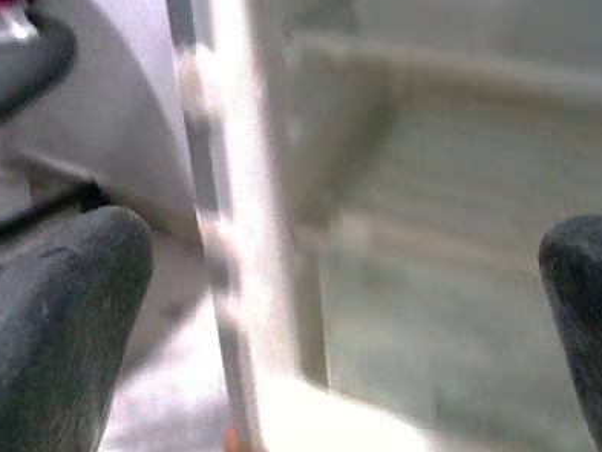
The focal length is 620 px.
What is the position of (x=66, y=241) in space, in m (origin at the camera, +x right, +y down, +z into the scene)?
(-0.031, 0.002, 0.082)

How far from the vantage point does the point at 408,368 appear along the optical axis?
1.880 ft

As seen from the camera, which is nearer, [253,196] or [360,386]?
[253,196]

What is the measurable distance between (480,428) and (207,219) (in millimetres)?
340

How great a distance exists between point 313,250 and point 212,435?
48.0cm

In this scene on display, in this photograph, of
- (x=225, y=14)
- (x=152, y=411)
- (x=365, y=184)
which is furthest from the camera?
(x=152, y=411)

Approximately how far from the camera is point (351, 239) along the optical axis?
495 millimetres

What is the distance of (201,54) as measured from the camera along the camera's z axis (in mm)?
339

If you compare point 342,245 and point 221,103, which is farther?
point 342,245

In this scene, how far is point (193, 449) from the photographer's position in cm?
87.2

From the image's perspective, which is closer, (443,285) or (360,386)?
(443,285)

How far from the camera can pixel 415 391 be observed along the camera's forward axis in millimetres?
587

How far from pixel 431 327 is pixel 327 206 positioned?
135 mm

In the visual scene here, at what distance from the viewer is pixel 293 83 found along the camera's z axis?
43.3 cm

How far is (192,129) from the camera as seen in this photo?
371mm

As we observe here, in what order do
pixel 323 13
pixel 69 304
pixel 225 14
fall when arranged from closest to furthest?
pixel 69 304, pixel 225 14, pixel 323 13

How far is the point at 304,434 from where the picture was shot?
61.4 centimetres

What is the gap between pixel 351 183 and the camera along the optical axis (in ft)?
1.751

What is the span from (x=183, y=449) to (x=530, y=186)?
610 millimetres

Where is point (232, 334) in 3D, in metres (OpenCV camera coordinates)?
(-0.055, 0.086, 0.492)

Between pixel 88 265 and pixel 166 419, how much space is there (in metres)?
0.889

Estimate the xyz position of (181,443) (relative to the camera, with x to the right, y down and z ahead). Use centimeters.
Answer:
(-16.9, 30.5, 87.8)

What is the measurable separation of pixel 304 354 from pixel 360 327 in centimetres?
7.9
